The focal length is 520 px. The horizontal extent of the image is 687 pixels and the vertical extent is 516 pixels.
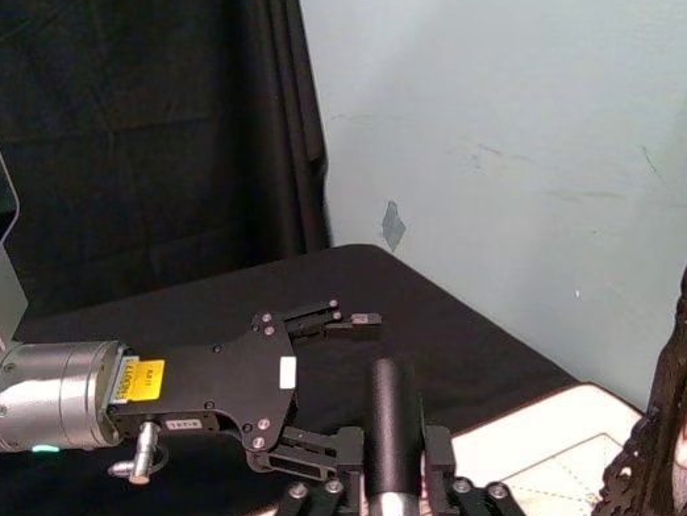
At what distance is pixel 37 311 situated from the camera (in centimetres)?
93.1

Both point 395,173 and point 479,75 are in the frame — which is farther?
point 395,173

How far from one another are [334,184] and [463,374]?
50.2 centimetres

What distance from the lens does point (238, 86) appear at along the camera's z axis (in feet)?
3.104

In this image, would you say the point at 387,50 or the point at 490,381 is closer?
the point at 490,381

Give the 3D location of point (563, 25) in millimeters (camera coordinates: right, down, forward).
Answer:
(167, -176, 389)

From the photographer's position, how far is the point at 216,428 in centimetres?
27.7

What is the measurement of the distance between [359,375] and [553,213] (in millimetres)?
224

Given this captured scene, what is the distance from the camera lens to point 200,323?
1.990 ft

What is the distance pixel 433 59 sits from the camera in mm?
551

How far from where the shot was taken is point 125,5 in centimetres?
84.7

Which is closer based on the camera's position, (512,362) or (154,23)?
(512,362)

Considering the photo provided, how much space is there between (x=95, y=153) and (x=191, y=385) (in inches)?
29.18

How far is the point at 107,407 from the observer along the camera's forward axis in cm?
26.8

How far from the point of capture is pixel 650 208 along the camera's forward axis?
1.155ft

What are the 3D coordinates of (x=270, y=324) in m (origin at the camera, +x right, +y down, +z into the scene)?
(-0.042, 0.039, 0.303)

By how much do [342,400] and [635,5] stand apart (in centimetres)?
36.4

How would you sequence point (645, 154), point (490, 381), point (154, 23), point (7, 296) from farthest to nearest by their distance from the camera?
point (154, 23)
point (490, 381)
point (645, 154)
point (7, 296)

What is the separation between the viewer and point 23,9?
31.36 inches

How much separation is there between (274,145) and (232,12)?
23.4cm

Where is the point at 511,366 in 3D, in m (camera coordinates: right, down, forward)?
(0.153, 0.099, 0.460)

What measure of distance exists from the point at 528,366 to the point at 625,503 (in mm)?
188

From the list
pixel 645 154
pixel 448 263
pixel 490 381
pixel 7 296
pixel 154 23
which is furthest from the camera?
pixel 154 23
